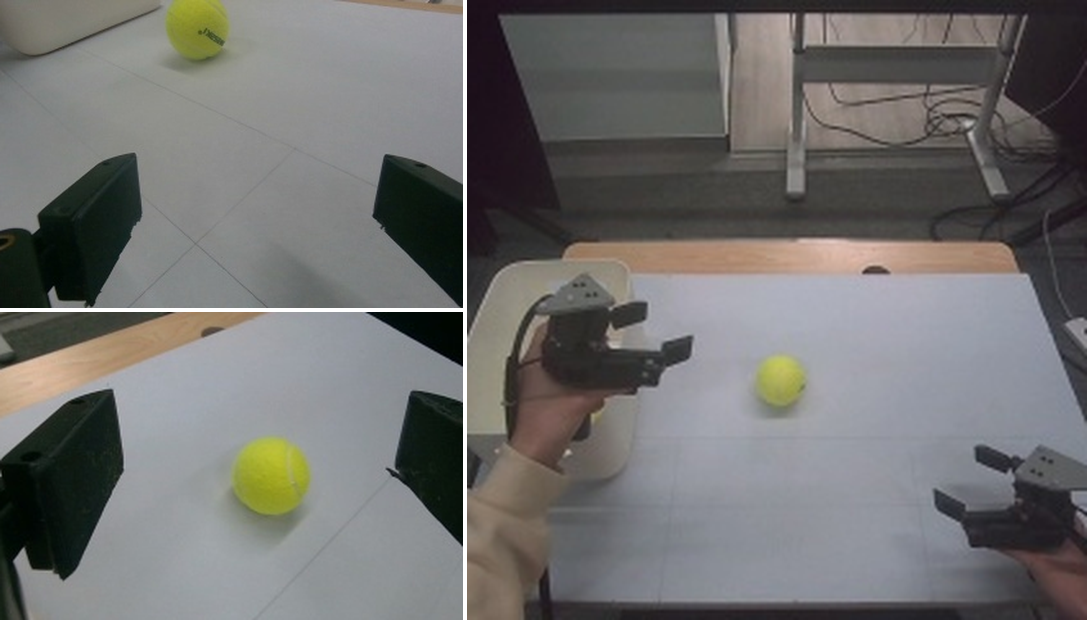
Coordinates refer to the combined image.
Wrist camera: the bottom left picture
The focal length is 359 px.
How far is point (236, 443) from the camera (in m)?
0.372
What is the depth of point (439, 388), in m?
0.504
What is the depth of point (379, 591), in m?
0.291
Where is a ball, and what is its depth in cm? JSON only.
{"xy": [272, 475], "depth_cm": 28.1}
